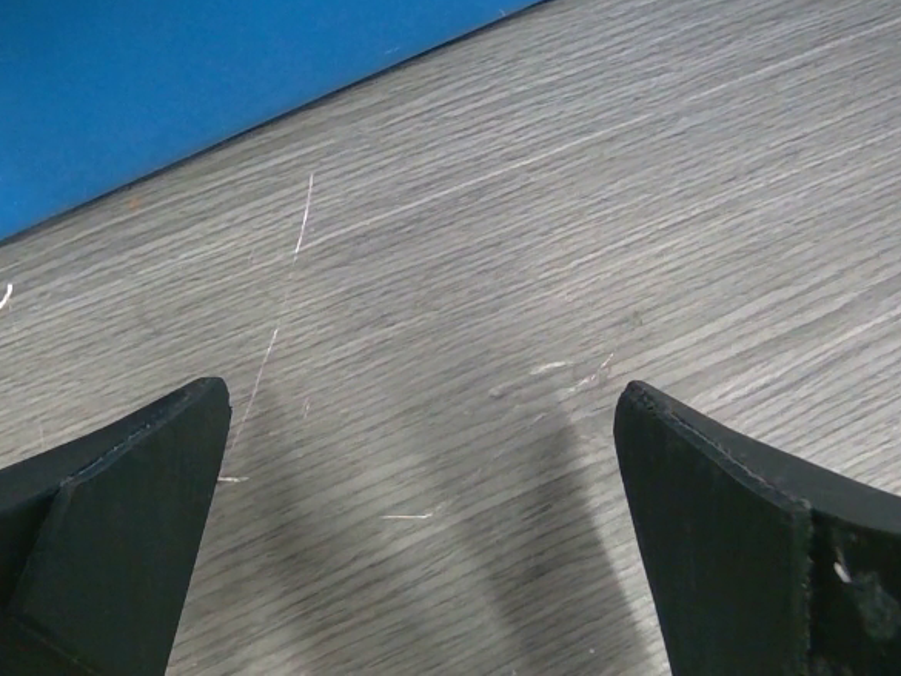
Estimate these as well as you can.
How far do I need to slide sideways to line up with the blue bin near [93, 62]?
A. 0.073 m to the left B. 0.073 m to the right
A. 0.073 m to the left
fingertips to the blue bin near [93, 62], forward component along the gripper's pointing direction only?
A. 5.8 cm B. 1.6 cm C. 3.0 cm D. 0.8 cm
A. 5.8 cm
